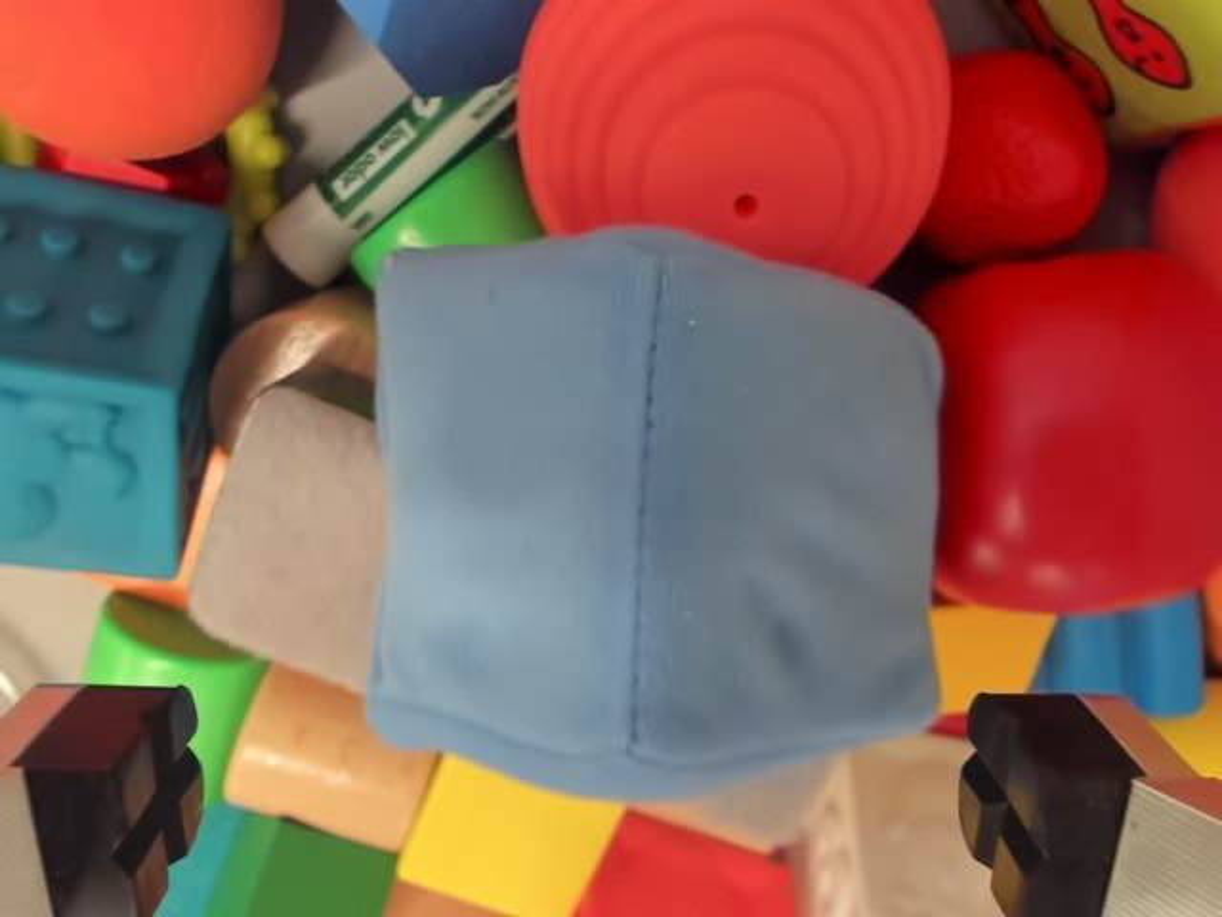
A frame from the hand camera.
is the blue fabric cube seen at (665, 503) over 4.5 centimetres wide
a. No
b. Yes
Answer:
b.
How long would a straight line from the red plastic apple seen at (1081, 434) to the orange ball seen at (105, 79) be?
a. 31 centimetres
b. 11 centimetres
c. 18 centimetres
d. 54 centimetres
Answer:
c.
